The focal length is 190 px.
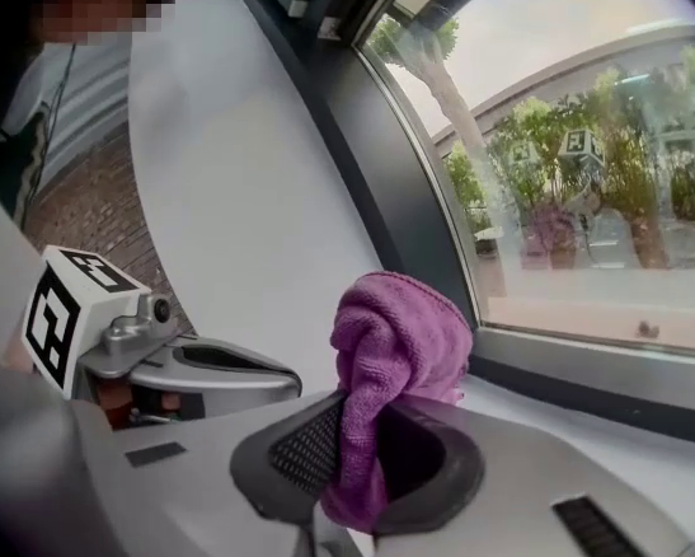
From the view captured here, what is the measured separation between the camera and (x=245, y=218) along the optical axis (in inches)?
8.52

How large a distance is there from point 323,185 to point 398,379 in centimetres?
24.9

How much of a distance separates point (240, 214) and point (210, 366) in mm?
177

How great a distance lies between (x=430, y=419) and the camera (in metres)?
0.062

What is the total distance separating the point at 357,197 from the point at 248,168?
0.146 m

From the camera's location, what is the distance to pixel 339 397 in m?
0.087

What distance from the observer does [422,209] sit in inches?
10.02

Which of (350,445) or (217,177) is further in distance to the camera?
(217,177)

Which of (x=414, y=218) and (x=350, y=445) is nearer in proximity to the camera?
(x=350, y=445)

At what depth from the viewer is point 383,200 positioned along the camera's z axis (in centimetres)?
22.8

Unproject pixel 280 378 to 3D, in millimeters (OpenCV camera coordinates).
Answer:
(-46, 65, 115)

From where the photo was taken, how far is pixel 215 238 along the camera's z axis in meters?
0.205

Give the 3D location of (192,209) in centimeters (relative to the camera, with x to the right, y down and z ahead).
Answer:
(-18.8, -8.6, 19.6)

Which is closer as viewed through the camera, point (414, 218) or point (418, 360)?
point (418, 360)

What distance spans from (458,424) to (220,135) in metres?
0.356

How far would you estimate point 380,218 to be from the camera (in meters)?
0.231

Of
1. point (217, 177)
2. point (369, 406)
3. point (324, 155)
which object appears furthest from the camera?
point (324, 155)

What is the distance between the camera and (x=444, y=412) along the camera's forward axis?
0.065 meters

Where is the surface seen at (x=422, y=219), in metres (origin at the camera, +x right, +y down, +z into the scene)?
(0.104, -0.085, 0.254)

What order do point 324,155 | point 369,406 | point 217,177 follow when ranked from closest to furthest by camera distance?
1. point 369,406
2. point 217,177
3. point 324,155

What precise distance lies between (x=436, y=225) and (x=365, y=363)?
25.1 cm

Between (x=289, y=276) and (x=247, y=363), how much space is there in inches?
4.84

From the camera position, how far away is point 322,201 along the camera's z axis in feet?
0.812
